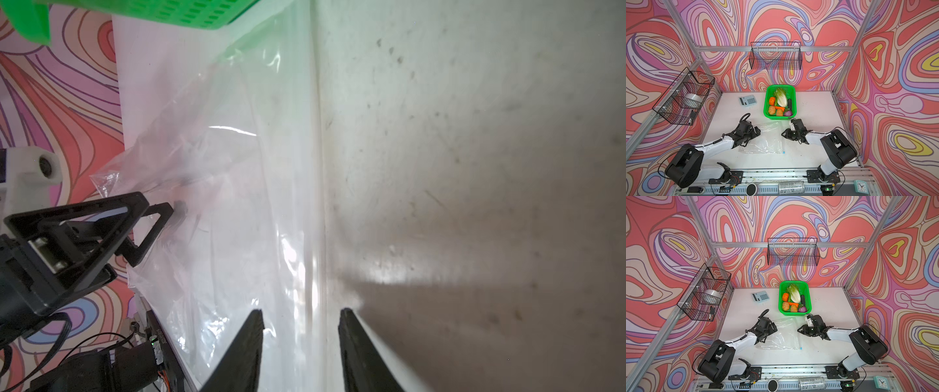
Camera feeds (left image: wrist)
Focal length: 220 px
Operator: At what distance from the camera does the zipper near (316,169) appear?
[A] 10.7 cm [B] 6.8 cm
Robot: A
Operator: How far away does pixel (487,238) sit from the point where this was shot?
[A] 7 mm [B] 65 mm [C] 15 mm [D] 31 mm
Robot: B
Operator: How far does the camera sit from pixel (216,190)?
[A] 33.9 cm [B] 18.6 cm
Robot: B
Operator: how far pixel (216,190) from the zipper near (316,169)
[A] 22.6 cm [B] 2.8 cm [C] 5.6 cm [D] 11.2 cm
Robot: D
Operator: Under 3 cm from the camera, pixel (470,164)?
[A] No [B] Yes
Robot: A
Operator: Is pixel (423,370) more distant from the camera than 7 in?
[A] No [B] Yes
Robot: A
